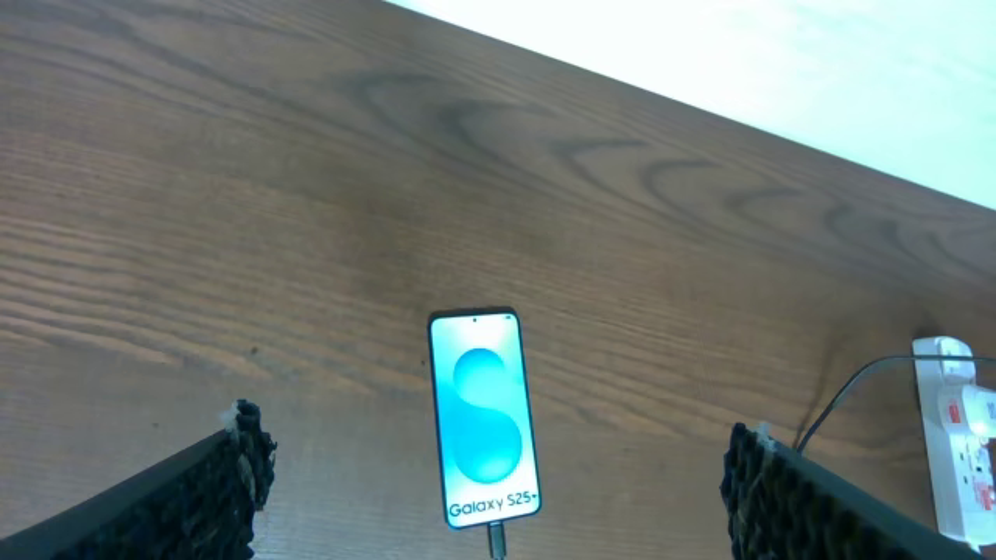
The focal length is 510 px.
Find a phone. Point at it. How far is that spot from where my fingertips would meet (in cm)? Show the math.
Where the fingertips would meet: at (497, 459), depth ≈ 9.5 cm
Phone: at (489, 473), depth ≈ 38.2 cm
Ahead = object depth - fingertip depth = 38.2 - 9.5 = 28.7 cm
Right of the fingertips ≈ -0.9 cm
Down from the fingertips ≈ 11.3 cm
Total distance = √(ahead² + right² + down²) = √(28.7² + (-0.9)² + 11.3²) = 30.9 cm
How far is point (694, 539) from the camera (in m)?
0.428
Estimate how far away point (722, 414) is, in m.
0.467
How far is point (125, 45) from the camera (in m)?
0.388
